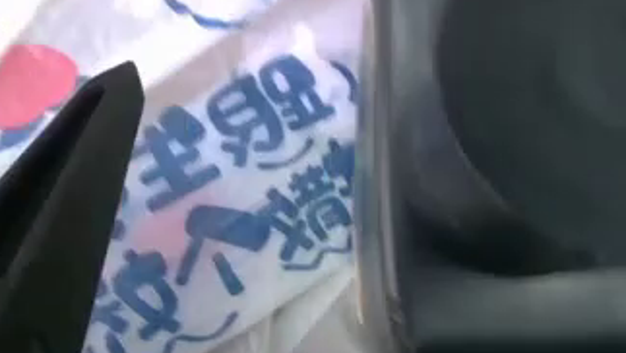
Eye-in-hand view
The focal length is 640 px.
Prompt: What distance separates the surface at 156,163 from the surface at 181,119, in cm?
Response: Estimated: 1.2cm.

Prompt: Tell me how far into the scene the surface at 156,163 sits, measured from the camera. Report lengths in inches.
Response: Its depth is about 6.0in.

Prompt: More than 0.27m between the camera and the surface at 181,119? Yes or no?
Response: No.

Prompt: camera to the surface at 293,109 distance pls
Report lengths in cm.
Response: 14.7cm, roughly.

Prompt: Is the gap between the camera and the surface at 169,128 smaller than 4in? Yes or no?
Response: No.

